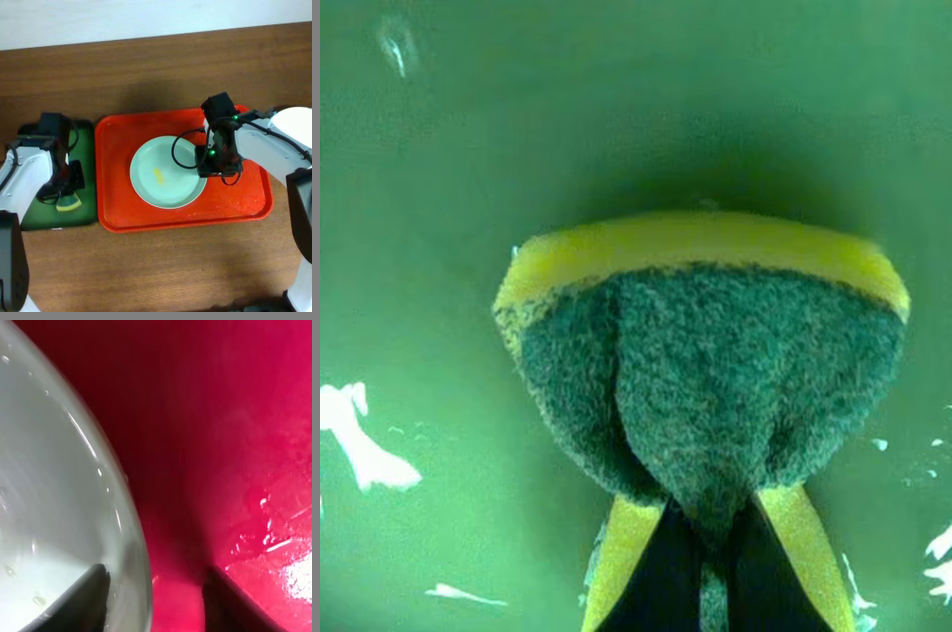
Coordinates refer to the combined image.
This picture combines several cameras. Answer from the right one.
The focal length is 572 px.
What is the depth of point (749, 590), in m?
0.062
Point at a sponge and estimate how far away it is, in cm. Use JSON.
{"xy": [703, 359], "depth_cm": 7.2}
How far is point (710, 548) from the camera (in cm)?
8.1
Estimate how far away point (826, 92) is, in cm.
8.3
